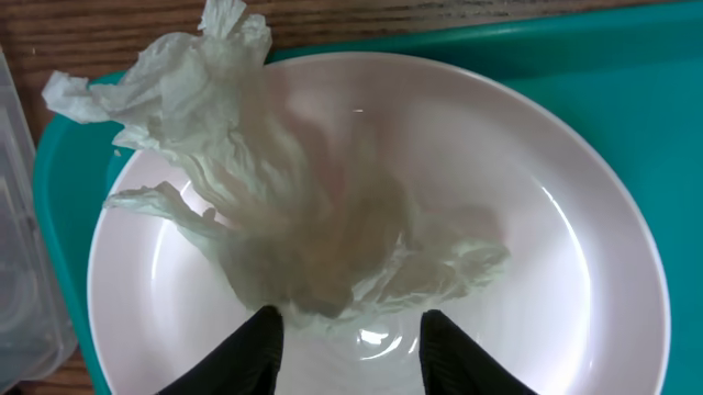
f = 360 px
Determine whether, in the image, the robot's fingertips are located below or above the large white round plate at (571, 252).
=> The robot's fingertips appear below the large white round plate at (571, 252) in the image.
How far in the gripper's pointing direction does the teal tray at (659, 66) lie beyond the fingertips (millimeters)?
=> The teal tray at (659, 66) is 42 millimeters ahead.
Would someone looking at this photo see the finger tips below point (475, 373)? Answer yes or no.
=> No.
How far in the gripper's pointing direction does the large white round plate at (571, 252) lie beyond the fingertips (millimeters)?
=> The large white round plate at (571, 252) is 22 millimeters ahead.
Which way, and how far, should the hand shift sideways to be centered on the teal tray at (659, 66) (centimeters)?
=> My estimate is 9.3 centimeters to the right.
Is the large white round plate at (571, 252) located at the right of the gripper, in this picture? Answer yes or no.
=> Yes
